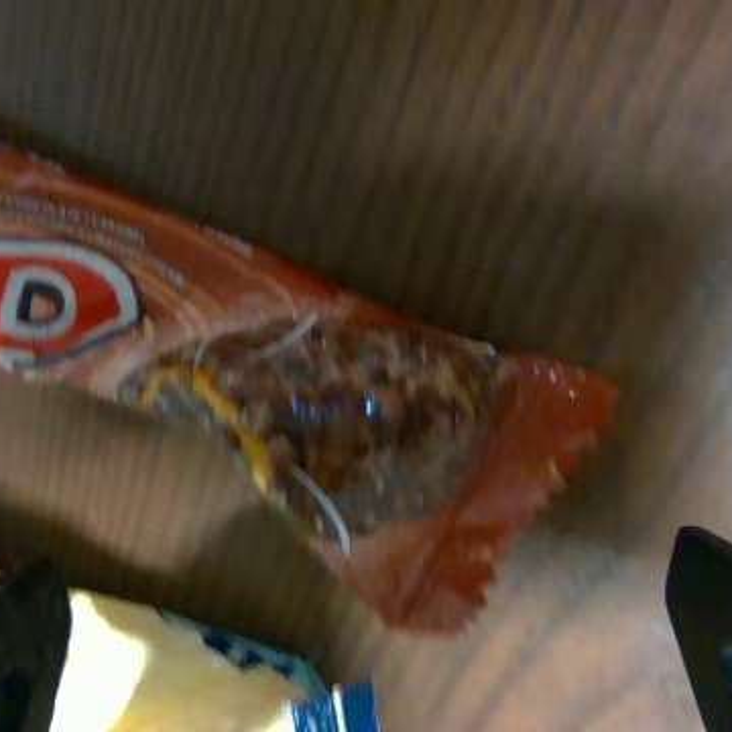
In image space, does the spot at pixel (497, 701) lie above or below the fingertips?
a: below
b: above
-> a
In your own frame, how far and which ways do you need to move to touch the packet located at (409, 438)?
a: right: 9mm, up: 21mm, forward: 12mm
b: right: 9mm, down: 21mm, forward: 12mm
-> a
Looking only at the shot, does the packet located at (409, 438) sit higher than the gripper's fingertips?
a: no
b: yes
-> b
